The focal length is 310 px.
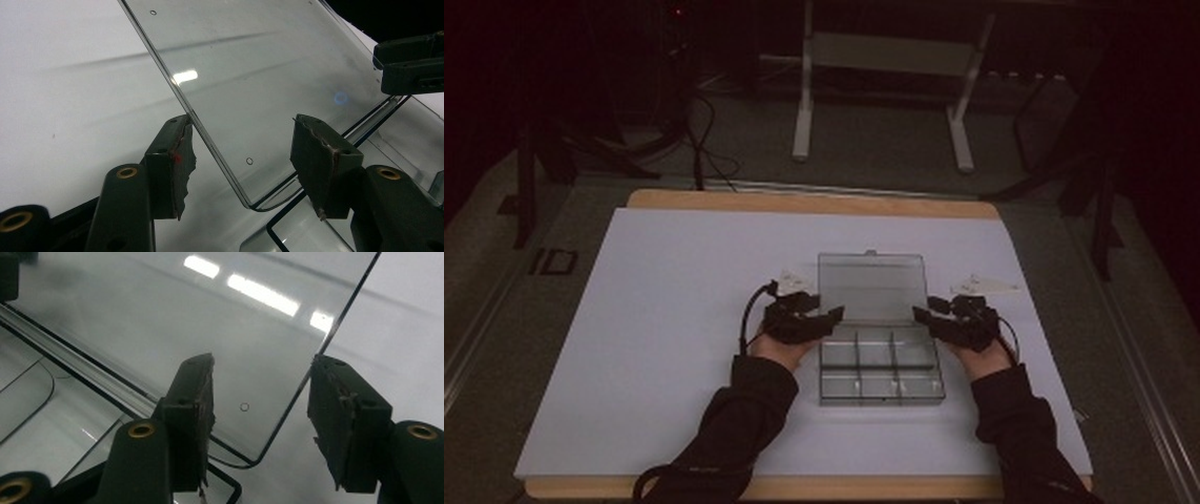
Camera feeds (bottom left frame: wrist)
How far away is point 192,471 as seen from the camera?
0.077m

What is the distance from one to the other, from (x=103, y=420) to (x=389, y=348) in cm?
16.0

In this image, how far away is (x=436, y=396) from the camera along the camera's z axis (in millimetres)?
152

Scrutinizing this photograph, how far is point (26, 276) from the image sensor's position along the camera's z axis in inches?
6.98

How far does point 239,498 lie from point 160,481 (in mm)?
41

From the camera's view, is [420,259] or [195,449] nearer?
[195,449]

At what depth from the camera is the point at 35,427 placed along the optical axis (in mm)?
162

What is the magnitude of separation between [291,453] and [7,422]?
0.478 ft

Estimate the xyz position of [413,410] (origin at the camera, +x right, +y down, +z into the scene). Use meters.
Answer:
(0.094, 0.016, 0.149)

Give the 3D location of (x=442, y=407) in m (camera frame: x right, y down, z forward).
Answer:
(0.109, 0.015, 0.149)

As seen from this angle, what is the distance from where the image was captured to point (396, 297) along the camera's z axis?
193 millimetres

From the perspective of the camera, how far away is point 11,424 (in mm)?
164

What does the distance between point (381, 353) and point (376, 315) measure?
30mm

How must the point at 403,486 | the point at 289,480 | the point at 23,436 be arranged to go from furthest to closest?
the point at 23,436, the point at 289,480, the point at 403,486

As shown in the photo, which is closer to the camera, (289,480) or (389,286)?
(289,480)

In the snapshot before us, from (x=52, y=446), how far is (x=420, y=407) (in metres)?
0.183

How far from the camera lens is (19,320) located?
0.150 m

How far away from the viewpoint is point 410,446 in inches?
2.38

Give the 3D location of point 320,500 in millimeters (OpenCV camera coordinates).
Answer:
(42, 52, 131)

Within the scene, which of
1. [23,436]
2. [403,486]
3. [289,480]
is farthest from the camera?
[23,436]

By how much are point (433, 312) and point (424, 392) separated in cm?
6.1

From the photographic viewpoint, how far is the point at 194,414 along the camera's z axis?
0.072 metres

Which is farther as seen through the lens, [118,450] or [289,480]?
[289,480]
